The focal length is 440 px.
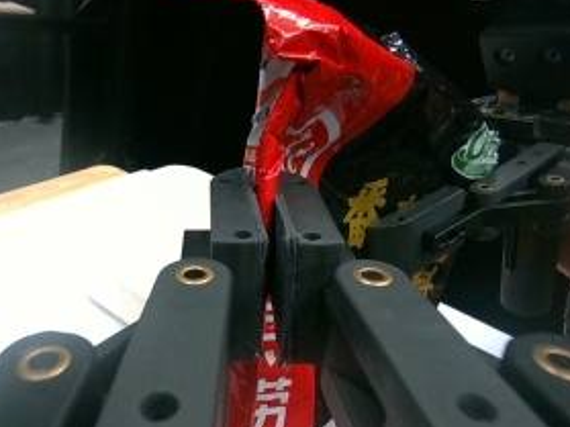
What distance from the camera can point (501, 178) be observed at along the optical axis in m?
0.18

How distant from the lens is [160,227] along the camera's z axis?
50.2 cm

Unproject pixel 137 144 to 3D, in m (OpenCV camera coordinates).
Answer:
(-0.514, -0.242, 1.494)

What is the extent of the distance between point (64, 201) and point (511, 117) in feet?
1.52

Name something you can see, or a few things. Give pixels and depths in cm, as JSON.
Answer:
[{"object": "red foil", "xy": [309, 125], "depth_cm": 11.9}]

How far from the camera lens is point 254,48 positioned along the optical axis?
1.24m

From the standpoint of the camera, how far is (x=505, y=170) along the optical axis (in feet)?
0.60

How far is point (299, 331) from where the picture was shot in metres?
0.08

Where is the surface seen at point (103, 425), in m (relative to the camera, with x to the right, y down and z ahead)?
(-0.020, 0.023, 0.045)

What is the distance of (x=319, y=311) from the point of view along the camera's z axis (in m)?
0.08

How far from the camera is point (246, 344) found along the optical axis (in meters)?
0.09

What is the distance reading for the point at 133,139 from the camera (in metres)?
1.50

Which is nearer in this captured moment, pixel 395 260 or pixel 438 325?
pixel 438 325

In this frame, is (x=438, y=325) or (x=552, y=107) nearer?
(x=438, y=325)

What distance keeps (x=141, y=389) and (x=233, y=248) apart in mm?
37

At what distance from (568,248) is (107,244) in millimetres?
387

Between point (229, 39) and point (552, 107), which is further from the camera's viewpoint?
point (229, 39)

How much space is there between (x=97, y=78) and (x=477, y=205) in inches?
56.77
